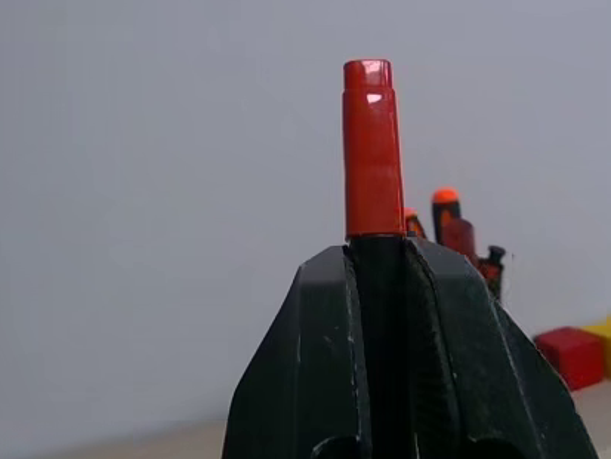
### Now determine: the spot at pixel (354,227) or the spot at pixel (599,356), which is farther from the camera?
spot at pixel (599,356)

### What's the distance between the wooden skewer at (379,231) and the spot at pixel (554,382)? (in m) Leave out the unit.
Can't see any wooden skewer.

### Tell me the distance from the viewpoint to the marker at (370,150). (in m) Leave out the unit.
0.101

